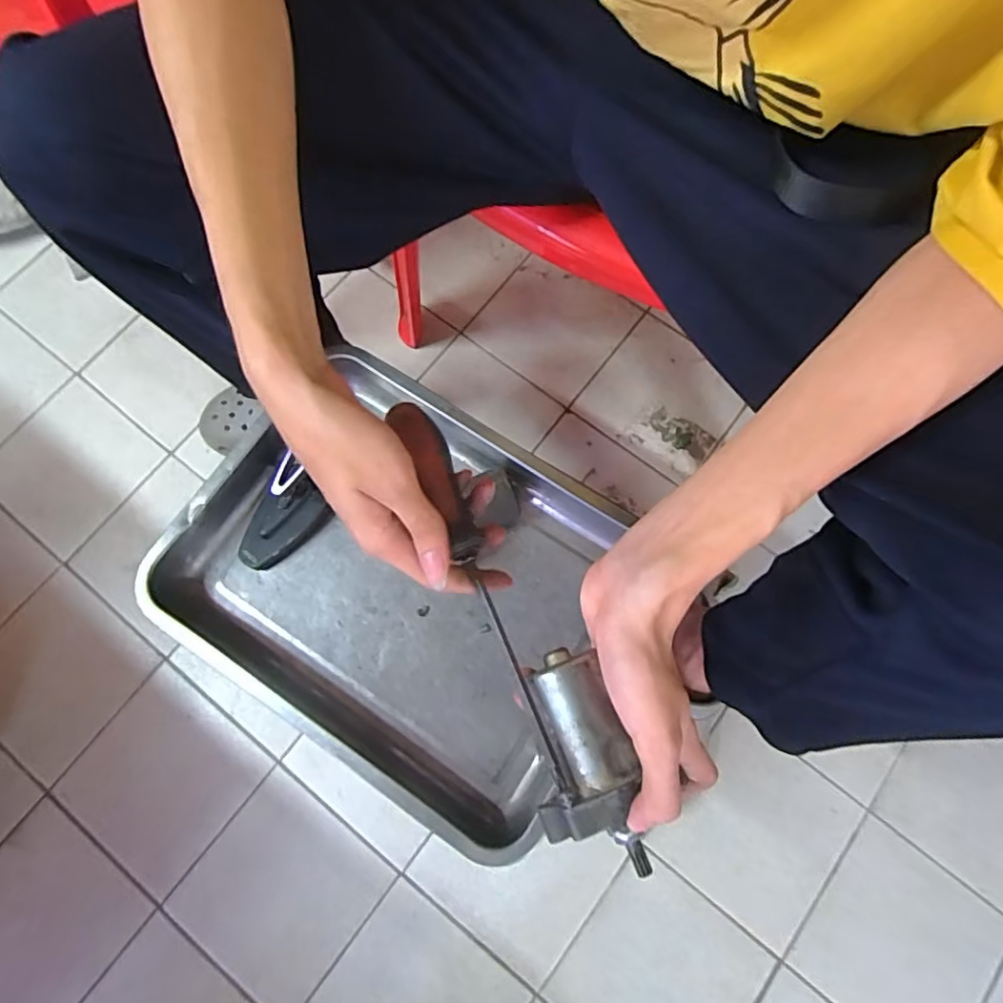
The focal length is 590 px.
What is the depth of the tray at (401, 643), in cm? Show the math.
Edges: (186, 503), (622, 831)
Real span ≈ 47.2 cm
Apparent span = √((622 - 186)² + (831 - 503)²) = 546 px
Depth = focal length × real span / apparent span = 590 × 47.2 / 546 = 51.0 cm
